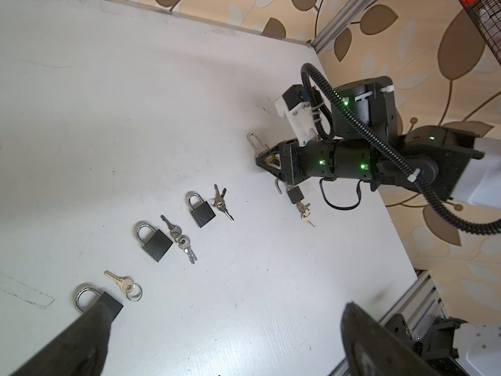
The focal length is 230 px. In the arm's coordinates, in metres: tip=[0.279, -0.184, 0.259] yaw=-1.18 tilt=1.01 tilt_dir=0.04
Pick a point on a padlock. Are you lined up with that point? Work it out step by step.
Padlock: pixel (203, 214)
Going straight down, the gripper lands at: (128, 312)
Error right in the picture: about 0.086 m
Error up in the picture: about 0.128 m
Picture right, in the arm's axes = (cos(yaw), sin(yaw)) = (cos(-1.18), sin(-1.18)) = (0.381, -0.925)
Picture up, in the arm's axes = (-sin(yaw), cos(yaw)) = (0.925, 0.381)
Move = error right * picture right + error up * picture up = 0.086 * (0.381, -0.925) + 0.128 * (0.925, 0.381) = (0.151, -0.031) m
Target = tip + move = (0.279, -0.184) + (0.151, -0.031) = (0.430, -0.215) m
Length of the move = sqrt(0.151^2 + (-0.031)^2) = 0.154 m
Lined up (within 0.02 m)? 0.154 >= 0.02, so no
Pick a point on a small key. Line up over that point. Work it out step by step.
Small key: pixel (175, 231)
Going straight down, the gripper lands at: (128, 312)
Error right in the picture: about 0.047 m
Error up in the picture: about 0.098 m
Picture right, in the arm's axes = (cos(yaw), sin(yaw)) = (cos(-1.18), sin(-1.18)) = (0.381, -0.925)
Picture up, in the arm's axes = (-sin(yaw), cos(yaw)) = (0.925, 0.381)
Move = error right * picture right + error up * picture up = 0.047 * (0.381, -0.925) + 0.098 * (0.925, 0.381) = (0.109, -0.006) m
Target = tip + move = (0.279, -0.184) + (0.109, -0.006) = (0.388, -0.190) m
Length of the move = sqrt(0.109^2 + (-0.006)^2) = 0.109 m
Lined up to begin with (within 0.02 m)? 0.109 >= 0.02, so no
